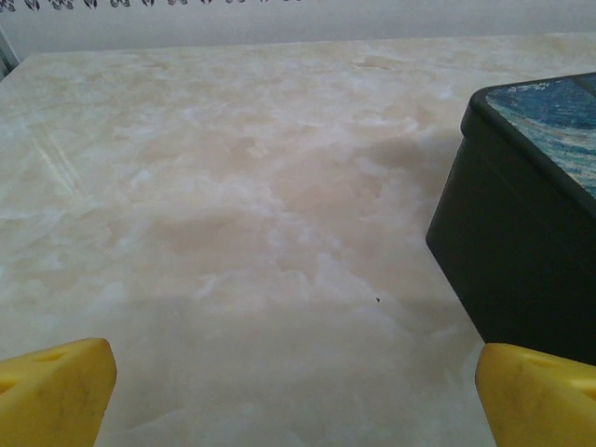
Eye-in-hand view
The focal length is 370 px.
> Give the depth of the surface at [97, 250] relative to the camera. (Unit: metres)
Roughly 0.207 metres
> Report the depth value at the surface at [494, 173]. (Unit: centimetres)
Roughly 13.8 centimetres
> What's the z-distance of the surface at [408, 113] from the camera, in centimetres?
Roughly 29.3 centimetres
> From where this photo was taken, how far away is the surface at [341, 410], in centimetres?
Roughly 14.7 centimetres
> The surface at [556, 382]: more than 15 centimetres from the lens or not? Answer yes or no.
No
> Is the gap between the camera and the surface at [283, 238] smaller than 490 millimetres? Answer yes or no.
Yes
